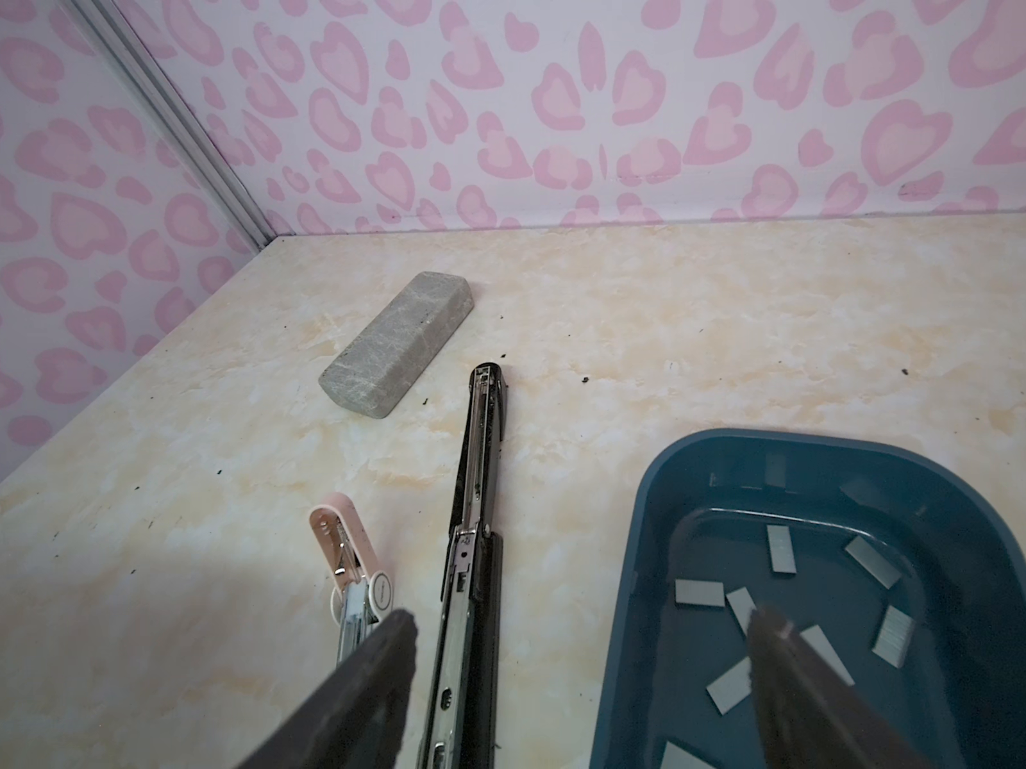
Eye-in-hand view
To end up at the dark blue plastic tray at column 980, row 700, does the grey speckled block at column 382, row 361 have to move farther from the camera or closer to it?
closer
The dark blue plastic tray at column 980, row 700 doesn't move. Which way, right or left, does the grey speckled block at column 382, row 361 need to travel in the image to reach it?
right
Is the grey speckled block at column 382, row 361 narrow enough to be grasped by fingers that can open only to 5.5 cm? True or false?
False.
